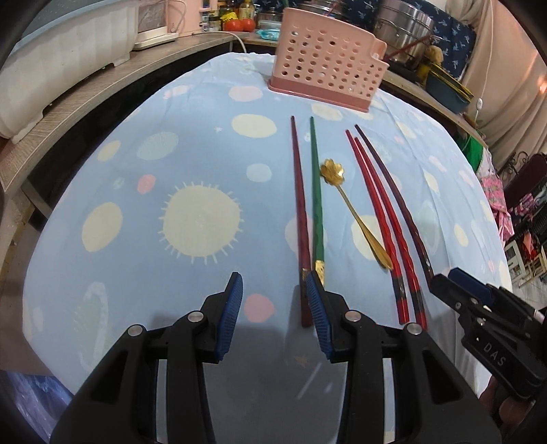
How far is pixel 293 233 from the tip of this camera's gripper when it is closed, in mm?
43

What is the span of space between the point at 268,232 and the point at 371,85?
31.7cm

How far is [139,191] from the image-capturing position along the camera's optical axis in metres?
0.158

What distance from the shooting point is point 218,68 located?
325mm

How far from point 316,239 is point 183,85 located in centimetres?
31.9

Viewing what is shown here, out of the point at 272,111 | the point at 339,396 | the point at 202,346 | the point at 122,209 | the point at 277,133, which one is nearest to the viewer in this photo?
the point at 202,346

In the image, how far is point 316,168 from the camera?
0.664ft

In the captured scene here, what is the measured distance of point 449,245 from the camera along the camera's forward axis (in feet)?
0.598

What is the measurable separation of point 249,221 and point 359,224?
97mm

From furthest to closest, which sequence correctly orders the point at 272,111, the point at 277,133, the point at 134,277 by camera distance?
the point at 272,111 > the point at 277,133 > the point at 134,277

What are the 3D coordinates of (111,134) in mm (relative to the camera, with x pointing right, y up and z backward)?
(-213, 115, -197)

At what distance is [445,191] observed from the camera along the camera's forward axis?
0.776ft

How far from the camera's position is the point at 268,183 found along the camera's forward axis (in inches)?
7.25

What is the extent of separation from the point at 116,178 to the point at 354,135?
0.955 feet

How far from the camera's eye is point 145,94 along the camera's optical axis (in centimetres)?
28.2

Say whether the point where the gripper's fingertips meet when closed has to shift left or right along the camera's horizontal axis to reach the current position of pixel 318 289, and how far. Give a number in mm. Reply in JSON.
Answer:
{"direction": "right", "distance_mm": 22}

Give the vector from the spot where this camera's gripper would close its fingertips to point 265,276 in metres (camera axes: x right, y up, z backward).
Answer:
(-0.006, -0.003, -0.010)

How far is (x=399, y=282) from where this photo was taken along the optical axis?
0.481 ft

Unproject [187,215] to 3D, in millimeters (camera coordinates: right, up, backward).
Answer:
(-67, 5, -155)

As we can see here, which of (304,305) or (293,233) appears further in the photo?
(293,233)

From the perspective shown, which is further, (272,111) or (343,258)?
(272,111)

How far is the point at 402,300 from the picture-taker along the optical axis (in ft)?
0.455

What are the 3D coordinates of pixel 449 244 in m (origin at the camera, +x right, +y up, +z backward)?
(0.207, -0.026, -0.184)

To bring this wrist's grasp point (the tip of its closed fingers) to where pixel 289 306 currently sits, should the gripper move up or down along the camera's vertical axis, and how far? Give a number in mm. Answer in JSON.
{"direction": "down", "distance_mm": 21}

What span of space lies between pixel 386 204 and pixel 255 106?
206 millimetres

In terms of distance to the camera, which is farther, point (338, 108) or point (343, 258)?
point (338, 108)

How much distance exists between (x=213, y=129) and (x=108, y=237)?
0.515 ft
